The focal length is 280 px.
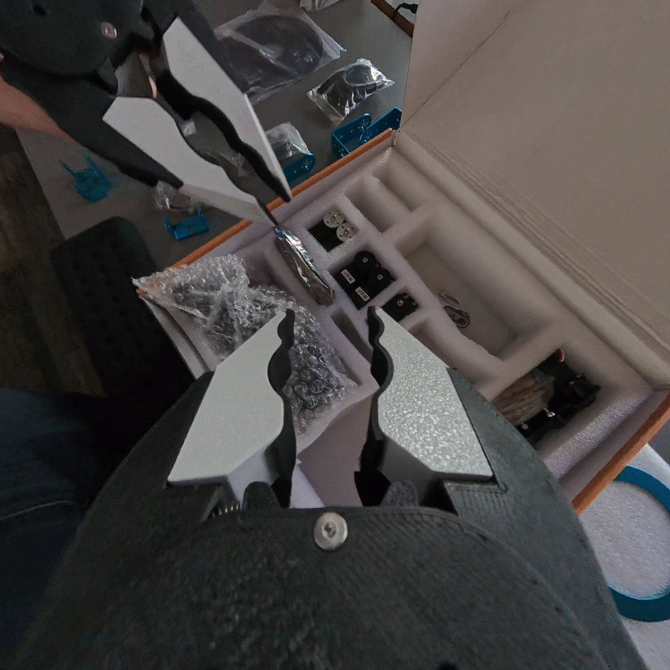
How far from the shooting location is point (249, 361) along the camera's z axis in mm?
97

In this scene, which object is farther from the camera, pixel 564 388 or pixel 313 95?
pixel 313 95

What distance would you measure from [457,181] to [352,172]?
0.10 m

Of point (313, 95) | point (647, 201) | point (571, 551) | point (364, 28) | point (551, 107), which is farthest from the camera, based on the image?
point (364, 28)

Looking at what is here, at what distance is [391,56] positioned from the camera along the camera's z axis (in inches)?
16.82

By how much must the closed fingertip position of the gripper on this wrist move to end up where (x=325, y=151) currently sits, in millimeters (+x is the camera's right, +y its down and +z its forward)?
(-11, -235, 228)

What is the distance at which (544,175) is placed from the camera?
0.791 feet

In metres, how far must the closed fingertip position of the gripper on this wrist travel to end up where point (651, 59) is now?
0.33

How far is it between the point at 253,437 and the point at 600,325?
282 mm

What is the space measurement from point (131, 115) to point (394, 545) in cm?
20.8

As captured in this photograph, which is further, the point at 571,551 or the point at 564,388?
the point at 564,388

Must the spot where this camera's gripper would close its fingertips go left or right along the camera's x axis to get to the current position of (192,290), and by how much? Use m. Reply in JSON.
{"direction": "left", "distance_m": 0.109}

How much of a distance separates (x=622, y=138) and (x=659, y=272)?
111 millimetres

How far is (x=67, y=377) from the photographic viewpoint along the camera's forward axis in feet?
3.39

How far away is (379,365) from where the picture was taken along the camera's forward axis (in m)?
0.10

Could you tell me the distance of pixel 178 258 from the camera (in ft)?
1.13

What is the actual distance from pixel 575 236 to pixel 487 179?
0.09m

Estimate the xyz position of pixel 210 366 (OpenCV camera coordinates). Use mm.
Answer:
(-103, 26, 234)

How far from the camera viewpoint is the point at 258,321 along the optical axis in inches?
7.83

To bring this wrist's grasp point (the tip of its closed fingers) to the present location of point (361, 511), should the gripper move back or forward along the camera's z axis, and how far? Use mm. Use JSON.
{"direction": "back", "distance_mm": 100}

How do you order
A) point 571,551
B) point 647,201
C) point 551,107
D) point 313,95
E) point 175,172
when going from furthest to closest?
point 313,95 → point 551,107 → point 647,201 → point 175,172 → point 571,551

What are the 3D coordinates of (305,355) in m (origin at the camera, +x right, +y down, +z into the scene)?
(-0.021, 0.015, 0.197)

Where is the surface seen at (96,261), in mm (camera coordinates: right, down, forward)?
(-274, -85, 323)

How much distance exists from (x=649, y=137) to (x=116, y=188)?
1.838ft

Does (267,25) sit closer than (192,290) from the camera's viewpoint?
No

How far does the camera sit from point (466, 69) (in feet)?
0.86

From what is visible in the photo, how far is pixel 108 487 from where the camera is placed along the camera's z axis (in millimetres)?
61
